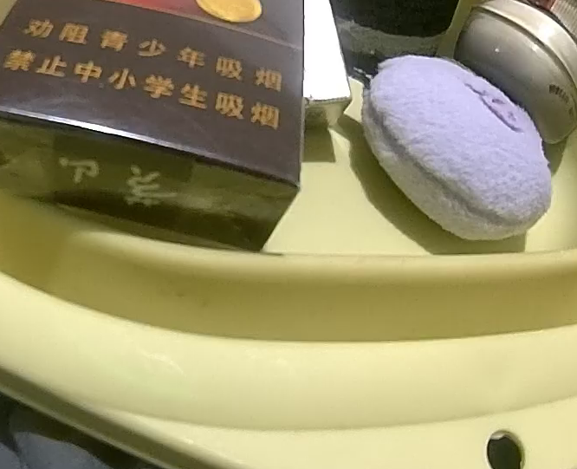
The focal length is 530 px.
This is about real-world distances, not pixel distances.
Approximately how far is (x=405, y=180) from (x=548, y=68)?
7.6 cm

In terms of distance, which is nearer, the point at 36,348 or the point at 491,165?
the point at 36,348

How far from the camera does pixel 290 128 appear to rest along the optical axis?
0.082m

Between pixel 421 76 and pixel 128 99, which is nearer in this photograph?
pixel 128 99

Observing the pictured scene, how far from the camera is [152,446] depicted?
0.203 feet

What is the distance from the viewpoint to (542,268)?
0.093 meters

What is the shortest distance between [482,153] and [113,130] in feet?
0.341

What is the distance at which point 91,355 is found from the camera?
0.196 ft

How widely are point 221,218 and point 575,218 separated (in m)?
0.142

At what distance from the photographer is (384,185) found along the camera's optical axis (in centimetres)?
15.2

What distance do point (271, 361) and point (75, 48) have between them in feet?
0.180

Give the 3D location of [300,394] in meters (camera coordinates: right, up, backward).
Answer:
(0.002, -0.020, -0.066)

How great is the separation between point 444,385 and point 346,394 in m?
0.015

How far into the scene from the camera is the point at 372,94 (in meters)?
0.147

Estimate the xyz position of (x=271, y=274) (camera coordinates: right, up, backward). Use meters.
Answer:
(-0.003, -0.006, -0.080)

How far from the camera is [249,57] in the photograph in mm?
87

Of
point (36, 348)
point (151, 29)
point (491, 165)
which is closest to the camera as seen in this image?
point (36, 348)

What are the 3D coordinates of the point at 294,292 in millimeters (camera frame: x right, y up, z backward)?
(1, -9, -82)

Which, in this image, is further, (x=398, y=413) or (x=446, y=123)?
(x=446, y=123)

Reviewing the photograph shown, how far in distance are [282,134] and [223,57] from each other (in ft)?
0.056

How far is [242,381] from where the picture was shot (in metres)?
0.064

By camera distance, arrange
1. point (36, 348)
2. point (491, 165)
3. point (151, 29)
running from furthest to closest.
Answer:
point (491, 165)
point (151, 29)
point (36, 348)

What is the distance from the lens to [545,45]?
0.160 meters
